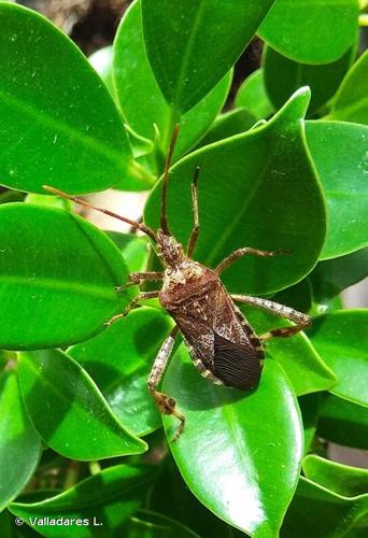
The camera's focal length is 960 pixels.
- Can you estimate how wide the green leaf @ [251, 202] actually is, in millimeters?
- About 19mm
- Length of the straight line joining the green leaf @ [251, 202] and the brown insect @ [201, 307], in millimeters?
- About 22mm
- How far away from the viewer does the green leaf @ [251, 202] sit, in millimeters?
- About 90mm
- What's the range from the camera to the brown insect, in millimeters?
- About 109mm
